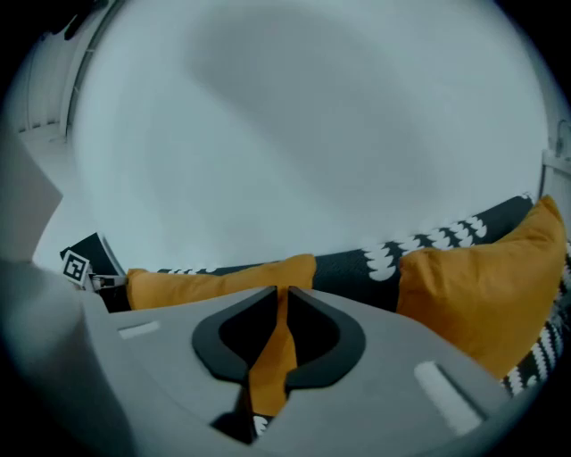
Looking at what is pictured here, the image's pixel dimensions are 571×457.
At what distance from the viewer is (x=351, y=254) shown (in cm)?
22.7

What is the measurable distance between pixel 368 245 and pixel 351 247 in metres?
0.034

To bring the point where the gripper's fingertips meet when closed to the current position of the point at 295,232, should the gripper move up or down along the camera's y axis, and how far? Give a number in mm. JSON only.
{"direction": "up", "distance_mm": 41}

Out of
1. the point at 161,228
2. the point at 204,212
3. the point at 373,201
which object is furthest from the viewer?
the point at 161,228

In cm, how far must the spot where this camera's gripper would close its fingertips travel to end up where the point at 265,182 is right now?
18.0

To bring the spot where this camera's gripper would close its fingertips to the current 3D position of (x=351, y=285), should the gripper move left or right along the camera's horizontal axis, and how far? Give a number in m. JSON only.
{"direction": "right", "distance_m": 0.115}

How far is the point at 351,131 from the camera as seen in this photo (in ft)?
0.558

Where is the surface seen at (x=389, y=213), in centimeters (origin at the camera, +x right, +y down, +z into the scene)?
(18.4, -2.2, 20.7)

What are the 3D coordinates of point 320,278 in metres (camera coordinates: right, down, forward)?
(0.060, 0.092, 0.222)

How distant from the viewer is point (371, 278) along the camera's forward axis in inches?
7.54

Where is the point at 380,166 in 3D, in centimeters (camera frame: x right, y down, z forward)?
(15.2, -9.6, 18.2)

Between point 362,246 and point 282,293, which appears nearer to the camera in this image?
point 282,293

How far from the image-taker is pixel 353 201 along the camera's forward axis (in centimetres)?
21.3

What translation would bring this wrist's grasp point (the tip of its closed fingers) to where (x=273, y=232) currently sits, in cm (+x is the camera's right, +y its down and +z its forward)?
(-1.9, -4.0, 15.7)

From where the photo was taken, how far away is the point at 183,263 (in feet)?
1.208

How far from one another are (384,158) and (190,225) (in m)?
0.432

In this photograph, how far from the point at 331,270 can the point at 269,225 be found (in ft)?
0.460

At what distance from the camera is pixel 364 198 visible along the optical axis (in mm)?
207

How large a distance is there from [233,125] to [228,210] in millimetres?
160

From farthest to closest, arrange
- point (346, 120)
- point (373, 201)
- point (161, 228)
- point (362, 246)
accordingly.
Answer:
point (161, 228)
point (362, 246)
point (373, 201)
point (346, 120)

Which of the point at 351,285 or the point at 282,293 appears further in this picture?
the point at 351,285

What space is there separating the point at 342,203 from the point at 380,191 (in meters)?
0.070

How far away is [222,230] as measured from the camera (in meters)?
0.285

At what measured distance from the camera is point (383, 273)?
18.7 centimetres

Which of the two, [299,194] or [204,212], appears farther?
[204,212]

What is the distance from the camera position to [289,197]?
231 mm

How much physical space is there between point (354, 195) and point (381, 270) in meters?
0.131
